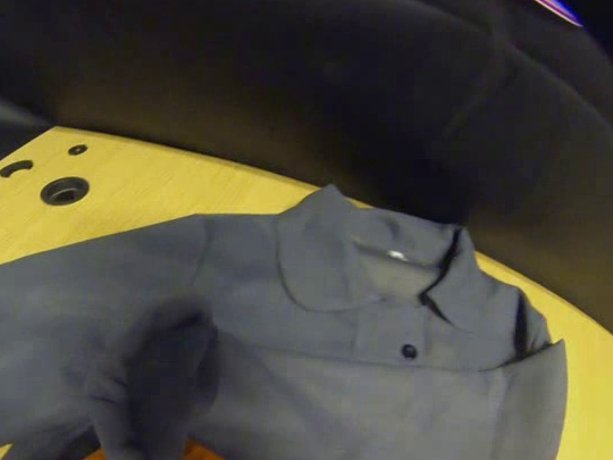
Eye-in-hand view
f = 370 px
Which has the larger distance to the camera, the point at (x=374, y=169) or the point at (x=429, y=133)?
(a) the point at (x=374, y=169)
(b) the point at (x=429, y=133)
a
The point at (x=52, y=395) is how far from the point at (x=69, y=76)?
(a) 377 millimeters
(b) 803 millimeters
a
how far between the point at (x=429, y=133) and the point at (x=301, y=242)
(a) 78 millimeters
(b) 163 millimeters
b
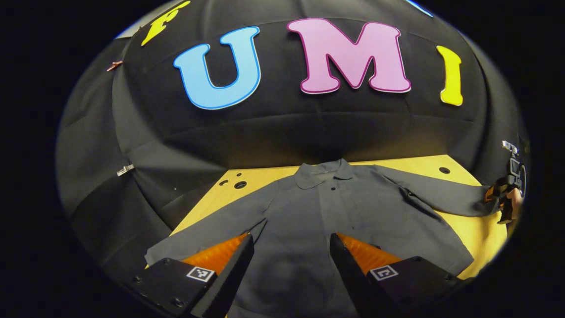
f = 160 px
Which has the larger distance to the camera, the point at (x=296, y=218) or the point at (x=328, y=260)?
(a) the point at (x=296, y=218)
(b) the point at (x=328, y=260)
a
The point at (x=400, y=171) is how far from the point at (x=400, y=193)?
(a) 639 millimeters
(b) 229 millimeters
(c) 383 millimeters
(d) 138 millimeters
d
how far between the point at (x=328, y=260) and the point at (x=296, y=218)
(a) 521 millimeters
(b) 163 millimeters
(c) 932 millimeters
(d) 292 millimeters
b
